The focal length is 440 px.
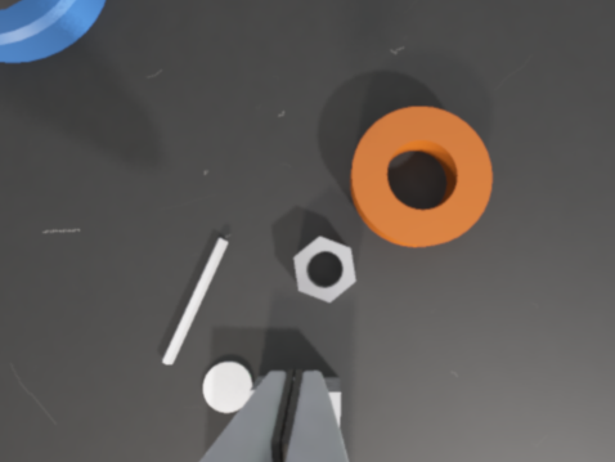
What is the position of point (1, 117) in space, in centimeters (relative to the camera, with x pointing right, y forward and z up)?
(-14.7, 22.5, 5.5)

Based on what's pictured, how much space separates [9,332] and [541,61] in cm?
28.8

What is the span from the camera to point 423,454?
20.3 cm

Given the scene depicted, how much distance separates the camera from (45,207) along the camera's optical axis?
22.1 cm

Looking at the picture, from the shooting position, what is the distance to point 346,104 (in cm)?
21.5

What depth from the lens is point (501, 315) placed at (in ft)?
0.670

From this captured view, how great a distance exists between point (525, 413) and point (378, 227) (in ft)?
0.369

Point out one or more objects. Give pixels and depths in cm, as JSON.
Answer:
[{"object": "nut", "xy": [315, 290], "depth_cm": 19.7}, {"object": "coin", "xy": [227, 386], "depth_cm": 20.8}]

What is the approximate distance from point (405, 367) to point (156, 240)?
132 millimetres

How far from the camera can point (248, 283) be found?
21.3 centimetres

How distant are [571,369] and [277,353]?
13.9cm

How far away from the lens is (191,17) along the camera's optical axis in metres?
0.223

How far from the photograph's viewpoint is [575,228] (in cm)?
20.4

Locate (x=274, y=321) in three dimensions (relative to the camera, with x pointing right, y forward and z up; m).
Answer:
(-0.015, 0.211, -0.042)

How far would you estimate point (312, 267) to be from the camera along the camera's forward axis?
0.693ft
